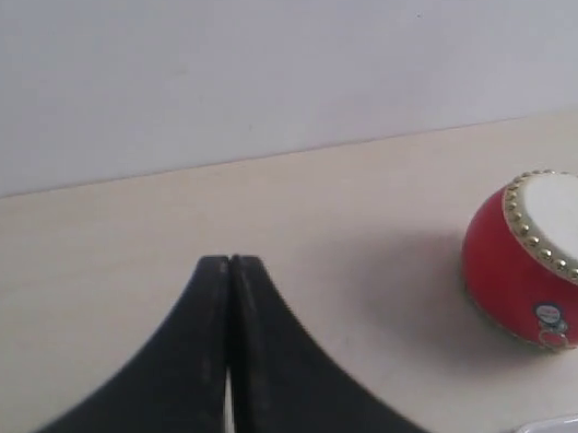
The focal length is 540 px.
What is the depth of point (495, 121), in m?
0.712
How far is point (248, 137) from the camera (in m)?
0.577
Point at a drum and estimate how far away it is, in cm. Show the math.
Pixel: (516, 264)
Edge pixels: (521, 176), (521, 337)
Size in the image = 337 - 176 = 161 px
Actual size ≈ 13.5 cm
Depth = focal length × actual size / size in the image = 540 × 13.5 / 161 = 45.3 cm
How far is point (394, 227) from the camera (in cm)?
55.4
